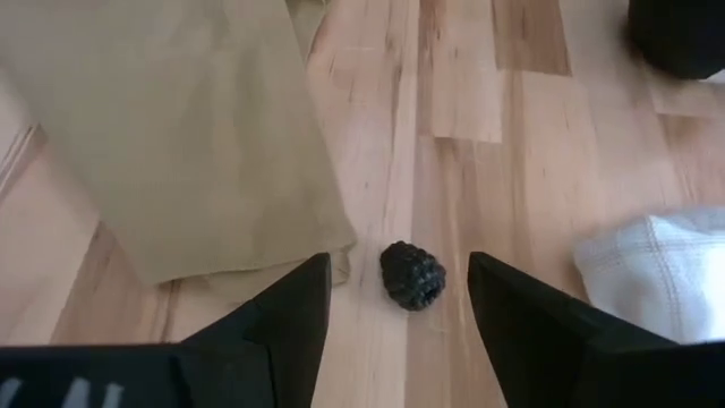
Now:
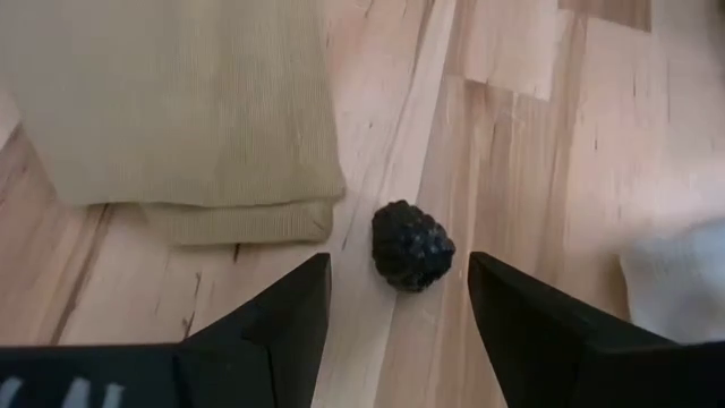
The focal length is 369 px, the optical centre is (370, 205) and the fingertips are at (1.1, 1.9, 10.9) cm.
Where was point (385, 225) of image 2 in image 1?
[390, 261]
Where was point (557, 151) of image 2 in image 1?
[514, 182]
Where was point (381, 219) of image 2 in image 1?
[386, 257]
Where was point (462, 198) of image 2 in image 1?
[447, 231]
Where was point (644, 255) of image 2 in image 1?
[588, 254]
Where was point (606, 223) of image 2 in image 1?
[562, 234]
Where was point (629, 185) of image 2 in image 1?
[575, 200]
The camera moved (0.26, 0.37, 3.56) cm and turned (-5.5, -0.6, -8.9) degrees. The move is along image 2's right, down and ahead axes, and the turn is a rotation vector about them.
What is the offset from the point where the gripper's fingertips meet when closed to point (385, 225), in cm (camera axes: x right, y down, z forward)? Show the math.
In image 1: (390, 261)
Lens distortion: small
Corrected for the turn = (390, 261) rotated by (5.5, 0.6, 8.9) degrees = (388, 228)
Disparity in x = 388 - 385 = 3 px, too small to triangulate
Depth ≈ 10.8 cm
Right of the camera = (x - centre x) × depth / focal length = (385 - 370) × 10.8 / 369 = 0.4 cm
Down from the camera = (y - centre y) × depth / focal length = (225 - 205) × 10.8 / 369 = 0.6 cm
Offset = (right, down, depth) - fingertips = (0.4, 0.6, 10.8) - (1.1, 1.9, 10.9) = (-0.7, -1.3, -0.1) cm
Would closing now pinch that exact spot? maybe
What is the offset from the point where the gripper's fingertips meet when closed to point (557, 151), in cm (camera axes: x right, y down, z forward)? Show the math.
In image 1: (514, 182)
Lens distortion: small
Corrected for the turn = (514, 182) rotated by (5.5, 0.6, 8.9) degrees = (524, 169)
Disparity in x = 524 - 557 = -33 px
Pixels from centre = 524 - 370 = 154 px
Depth = (focal length × move right - pixels from centre × move ahead) / disparity = (369 × 0.26 - 154 × 3.56) / (-33) = (95.94 - 548.24) / (-33) = -452.3 / (-33) = 13.7 cm
Right of the camera = (x - centre x) × depth / focal length = (557 - 370) × 13.7 / 369 = 6.9 cm
Down from the camera = (y - centre y) × depth / focal length = (151 - 205) × 13.7 / 369 = -2.0 cm
Offset = (right, down, depth) - fingertips = (6.9, -2.0, 13.7) - (1.1, 1.9, 10.9) = (5.8, -3.9, 2.8) cm
Would closing now pinch that exact spot? no
